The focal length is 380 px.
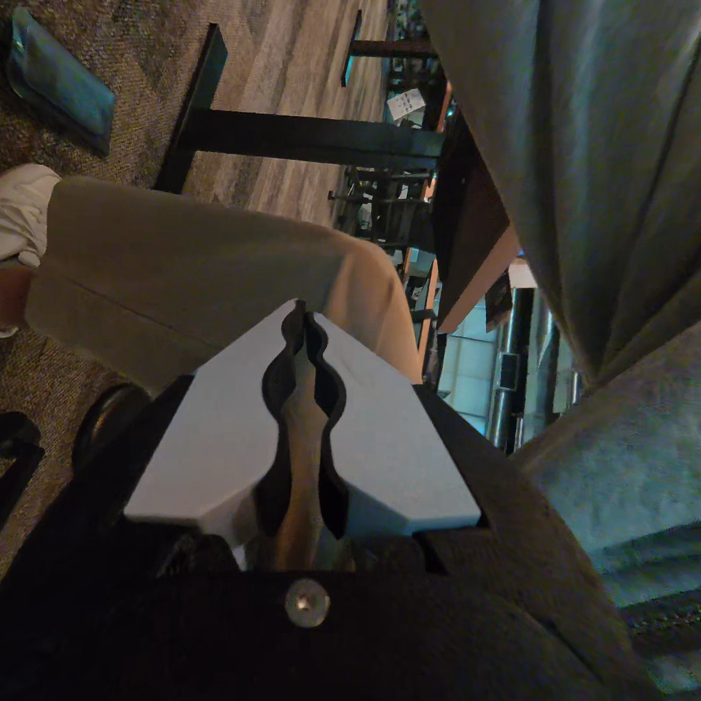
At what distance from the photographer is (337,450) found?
77mm

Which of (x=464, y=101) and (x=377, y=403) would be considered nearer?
(x=377, y=403)

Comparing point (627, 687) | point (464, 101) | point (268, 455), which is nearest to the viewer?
point (627, 687)

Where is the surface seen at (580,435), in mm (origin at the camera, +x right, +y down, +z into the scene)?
(88, 34, 159)

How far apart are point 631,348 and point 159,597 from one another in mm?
219

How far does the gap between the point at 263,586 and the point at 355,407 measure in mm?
44

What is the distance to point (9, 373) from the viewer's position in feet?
1.787

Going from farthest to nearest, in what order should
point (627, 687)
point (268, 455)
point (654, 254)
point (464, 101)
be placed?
point (464, 101)
point (654, 254)
point (268, 455)
point (627, 687)

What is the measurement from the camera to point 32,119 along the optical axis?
0.510 metres

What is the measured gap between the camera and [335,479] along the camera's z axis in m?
0.072

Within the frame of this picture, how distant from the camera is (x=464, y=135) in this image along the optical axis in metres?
0.725

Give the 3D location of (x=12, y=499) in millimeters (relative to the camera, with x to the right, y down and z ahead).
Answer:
(-475, 210, 477)

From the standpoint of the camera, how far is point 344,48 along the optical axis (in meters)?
2.310

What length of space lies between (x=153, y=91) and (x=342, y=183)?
253.1 centimetres

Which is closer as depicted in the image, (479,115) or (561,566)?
(561,566)

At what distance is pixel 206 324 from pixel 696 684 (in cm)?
22.4

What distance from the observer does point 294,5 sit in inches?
55.65

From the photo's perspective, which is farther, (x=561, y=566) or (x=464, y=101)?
(x=464, y=101)

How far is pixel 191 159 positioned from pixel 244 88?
43.7cm

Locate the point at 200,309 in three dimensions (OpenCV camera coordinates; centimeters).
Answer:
(-8.0, -2.1, 19.0)

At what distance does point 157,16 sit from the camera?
721 millimetres

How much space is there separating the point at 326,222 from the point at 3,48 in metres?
2.388

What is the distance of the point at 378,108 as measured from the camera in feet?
15.292
